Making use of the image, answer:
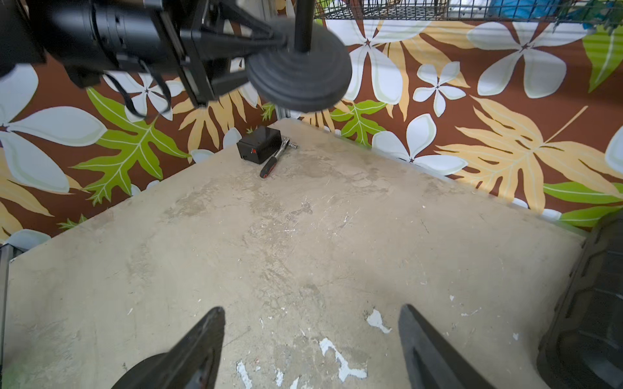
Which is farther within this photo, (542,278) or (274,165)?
(274,165)

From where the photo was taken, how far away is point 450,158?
486 mm

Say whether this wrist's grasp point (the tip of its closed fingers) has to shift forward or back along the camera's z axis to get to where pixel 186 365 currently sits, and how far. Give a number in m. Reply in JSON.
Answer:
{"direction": "back", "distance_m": 0.027}

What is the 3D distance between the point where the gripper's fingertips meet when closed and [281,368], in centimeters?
22.6

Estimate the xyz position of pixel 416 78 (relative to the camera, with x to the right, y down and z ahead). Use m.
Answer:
(0.221, -0.224, 0.455)

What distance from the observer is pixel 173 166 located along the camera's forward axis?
0.613 meters

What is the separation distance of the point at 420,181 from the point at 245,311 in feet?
1.363

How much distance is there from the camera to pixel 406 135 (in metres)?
0.532

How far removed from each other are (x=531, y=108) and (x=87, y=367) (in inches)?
28.97

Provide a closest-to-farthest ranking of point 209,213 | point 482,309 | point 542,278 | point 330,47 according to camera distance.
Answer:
point 330,47 < point 482,309 < point 542,278 < point 209,213

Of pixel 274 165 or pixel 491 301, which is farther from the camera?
pixel 274 165

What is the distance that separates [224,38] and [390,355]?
1.175ft

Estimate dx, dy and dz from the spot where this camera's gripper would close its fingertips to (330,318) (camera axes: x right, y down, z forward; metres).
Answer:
(0.027, 0.107, 0.203)

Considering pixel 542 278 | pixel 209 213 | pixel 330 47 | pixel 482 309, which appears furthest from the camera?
pixel 209 213

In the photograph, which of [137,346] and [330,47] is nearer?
[330,47]

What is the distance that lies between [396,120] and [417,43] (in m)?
0.151

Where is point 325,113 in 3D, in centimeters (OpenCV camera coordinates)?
(4.9, -23.5, 68.4)

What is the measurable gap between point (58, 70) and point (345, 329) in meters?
0.641

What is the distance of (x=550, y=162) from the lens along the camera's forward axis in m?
0.373

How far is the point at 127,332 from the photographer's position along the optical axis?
1.006 ft

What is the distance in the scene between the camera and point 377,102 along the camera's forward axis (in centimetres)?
54.3

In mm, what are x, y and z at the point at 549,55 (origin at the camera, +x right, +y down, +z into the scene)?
(348, -188, 317)

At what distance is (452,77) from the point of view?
41.0 centimetres

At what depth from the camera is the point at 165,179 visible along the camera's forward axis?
612mm

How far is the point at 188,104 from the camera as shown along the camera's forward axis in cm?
57.7

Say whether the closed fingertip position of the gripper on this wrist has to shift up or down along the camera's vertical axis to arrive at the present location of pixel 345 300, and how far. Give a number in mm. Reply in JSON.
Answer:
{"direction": "down", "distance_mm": 92}

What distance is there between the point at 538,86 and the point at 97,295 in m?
0.763
